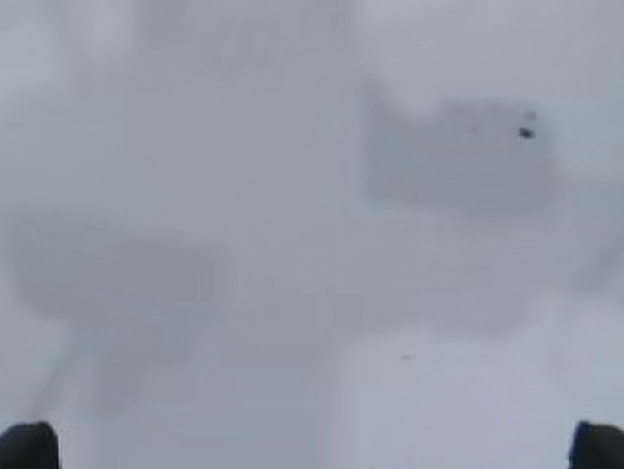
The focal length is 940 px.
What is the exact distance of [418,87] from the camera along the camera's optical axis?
218 mm

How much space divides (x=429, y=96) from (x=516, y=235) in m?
0.040

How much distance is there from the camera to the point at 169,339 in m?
0.241

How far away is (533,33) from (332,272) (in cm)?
7.2

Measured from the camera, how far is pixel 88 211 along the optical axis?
0.760 feet

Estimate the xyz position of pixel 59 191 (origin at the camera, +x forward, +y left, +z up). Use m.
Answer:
(0.231, 0.061, 0.010)

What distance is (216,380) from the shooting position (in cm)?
24.4

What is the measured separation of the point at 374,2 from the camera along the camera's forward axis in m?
0.213

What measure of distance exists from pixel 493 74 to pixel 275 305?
0.076 meters

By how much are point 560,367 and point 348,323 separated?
55 mm

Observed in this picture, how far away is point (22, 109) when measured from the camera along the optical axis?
0.225 m

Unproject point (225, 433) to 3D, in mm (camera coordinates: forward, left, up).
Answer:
(249, 23, -53)

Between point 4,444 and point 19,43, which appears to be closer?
point 4,444

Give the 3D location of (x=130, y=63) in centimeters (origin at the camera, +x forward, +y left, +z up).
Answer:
(22.0, 4.2, 3.9)

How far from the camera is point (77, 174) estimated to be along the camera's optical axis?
22.9 cm

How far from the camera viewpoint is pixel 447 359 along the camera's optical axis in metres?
0.239

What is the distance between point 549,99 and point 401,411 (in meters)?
0.087

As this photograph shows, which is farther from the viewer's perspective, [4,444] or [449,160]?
[449,160]

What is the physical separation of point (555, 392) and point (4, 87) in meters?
0.154

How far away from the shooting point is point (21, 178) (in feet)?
0.755
